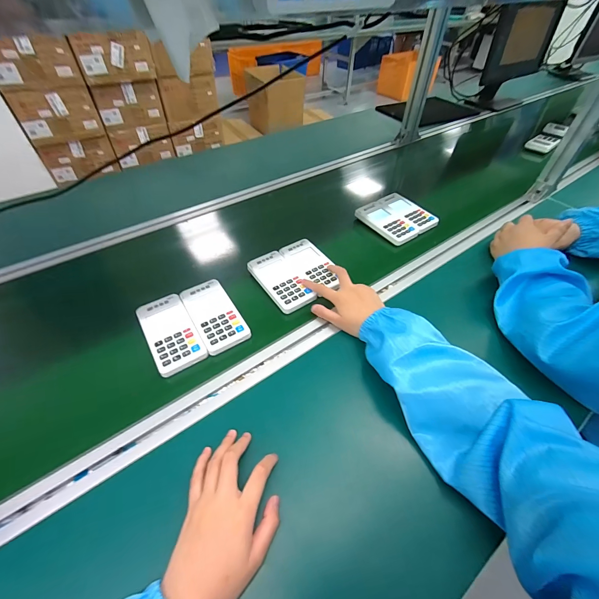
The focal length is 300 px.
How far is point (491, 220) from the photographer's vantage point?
0.679 meters

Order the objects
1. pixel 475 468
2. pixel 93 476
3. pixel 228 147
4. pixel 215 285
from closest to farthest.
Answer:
pixel 475 468 < pixel 93 476 < pixel 215 285 < pixel 228 147

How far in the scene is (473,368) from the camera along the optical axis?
1.194ft

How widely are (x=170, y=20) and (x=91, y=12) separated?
63mm

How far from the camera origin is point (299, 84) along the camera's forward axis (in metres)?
1.712

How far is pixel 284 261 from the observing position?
56.1cm

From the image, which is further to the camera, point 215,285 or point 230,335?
point 215,285

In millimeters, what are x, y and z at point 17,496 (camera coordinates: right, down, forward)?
(-312, 219, 328)

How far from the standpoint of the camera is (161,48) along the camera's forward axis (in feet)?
4.176

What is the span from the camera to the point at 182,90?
1437 millimetres

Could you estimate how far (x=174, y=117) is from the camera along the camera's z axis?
1.492m

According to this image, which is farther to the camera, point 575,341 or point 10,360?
point 10,360

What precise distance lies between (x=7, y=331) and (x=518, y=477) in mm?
1592

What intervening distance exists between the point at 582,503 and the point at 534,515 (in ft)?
0.140

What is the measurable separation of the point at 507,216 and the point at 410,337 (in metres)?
0.503

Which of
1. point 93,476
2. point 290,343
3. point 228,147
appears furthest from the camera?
point 228,147

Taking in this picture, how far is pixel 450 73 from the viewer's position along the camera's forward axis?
1227mm

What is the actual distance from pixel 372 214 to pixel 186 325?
18.11 inches

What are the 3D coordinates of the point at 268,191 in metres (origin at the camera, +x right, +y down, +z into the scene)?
(-0.083, -0.288, 0.785)

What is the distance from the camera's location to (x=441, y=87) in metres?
1.269

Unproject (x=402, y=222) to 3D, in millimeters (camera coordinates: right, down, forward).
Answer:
(226, -170, 653)

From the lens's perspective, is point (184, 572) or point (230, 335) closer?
point (184, 572)
